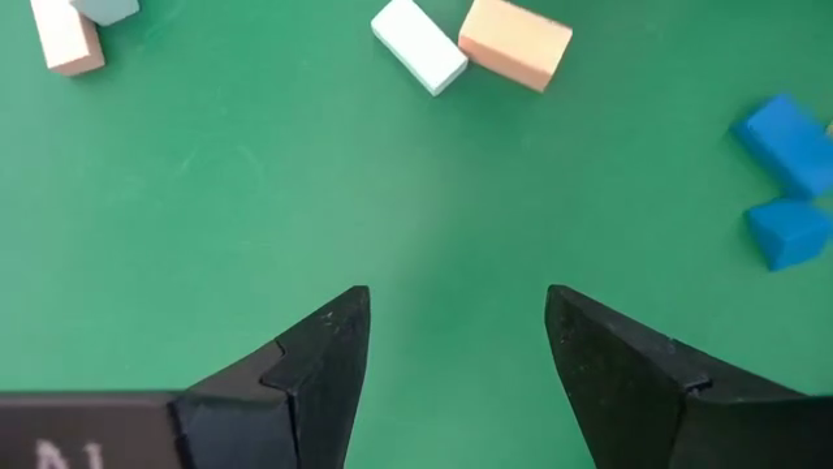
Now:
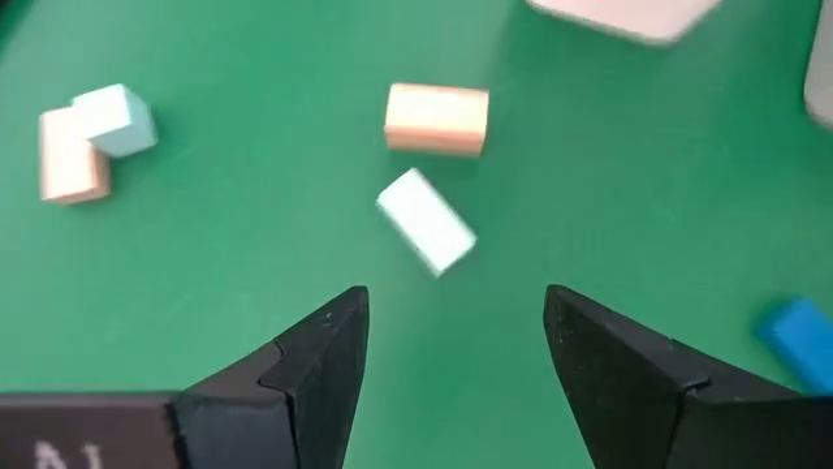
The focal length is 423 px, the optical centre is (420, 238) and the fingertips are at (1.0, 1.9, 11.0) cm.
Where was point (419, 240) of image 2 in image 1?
[412, 60]
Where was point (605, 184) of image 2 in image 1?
out of view
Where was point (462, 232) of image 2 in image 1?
[453, 50]
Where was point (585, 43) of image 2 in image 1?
out of view
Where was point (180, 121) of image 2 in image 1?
out of view
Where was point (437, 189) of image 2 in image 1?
[424, 11]
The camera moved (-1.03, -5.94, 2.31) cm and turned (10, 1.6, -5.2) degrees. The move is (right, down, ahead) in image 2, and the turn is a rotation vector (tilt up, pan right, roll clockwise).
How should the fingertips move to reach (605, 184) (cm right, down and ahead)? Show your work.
Match in image 1: out of view, so can't triangulate
Depth by eye ≈ 27.8 cm
Right of the camera ≈ 12.3 cm
Down from the camera ≈ -3.6 cm
Offset = (right, down, depth) - fingertips = (12.3, -3.6, 27.8) - (1.0, 1.9, 11.0) = (11.3, -5.5, 16.8) cm
Between the fingers? no
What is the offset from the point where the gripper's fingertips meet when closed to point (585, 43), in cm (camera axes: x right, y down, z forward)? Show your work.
Match in image 1: out of view, so can't triangulate
Depth by eye ≈ 29.9 cm
Right of the camera ≈ 11.8 cm
Down from the camera ≈ -13.9 cm
Offset = (right, down, depth) - fingertips = (11.8, -13.9, 29.9) - (1.0, 1.9, 11.0) = (10.8, -15.8, 18.9) cm
Between the fingers? no
